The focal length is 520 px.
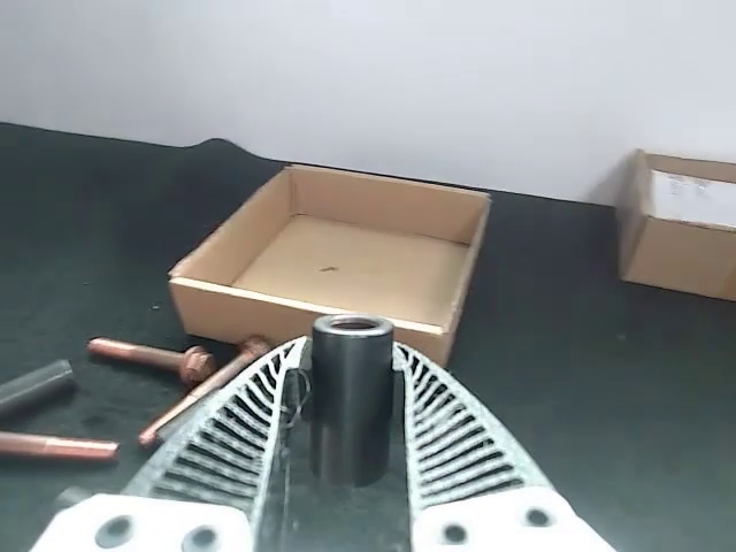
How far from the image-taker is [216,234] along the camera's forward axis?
334mm

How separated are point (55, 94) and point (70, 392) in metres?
0.421

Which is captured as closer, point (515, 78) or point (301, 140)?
point (515, 78)

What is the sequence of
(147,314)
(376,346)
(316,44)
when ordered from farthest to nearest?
(316,44), (147,314), (376,346)

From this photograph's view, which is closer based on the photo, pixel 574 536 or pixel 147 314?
pixel 574 536

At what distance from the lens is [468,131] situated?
0.456 m

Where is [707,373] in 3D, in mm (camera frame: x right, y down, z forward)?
(188, 56, 301)

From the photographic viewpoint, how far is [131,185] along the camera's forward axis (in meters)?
0.469

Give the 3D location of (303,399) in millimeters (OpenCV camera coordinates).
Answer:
(-18, 28, 117)

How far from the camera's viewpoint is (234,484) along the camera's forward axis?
8.5 centimetres

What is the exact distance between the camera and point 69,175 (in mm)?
484

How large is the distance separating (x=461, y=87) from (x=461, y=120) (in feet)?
0.089

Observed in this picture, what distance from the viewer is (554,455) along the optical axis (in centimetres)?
25.4

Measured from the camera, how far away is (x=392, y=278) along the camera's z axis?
366 millimetres

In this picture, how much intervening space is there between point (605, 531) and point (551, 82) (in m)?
0.329

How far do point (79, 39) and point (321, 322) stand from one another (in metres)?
0.538

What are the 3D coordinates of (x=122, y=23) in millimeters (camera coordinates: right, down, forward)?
(-243, -237, 486)

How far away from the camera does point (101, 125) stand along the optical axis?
1.842ft

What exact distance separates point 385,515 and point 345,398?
5.16 inches

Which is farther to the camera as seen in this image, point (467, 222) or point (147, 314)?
point (467, 222)

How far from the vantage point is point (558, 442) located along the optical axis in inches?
10.27

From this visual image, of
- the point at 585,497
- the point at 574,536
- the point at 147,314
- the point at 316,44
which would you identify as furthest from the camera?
the point at 316,44

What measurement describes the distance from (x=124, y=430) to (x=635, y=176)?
0.382m
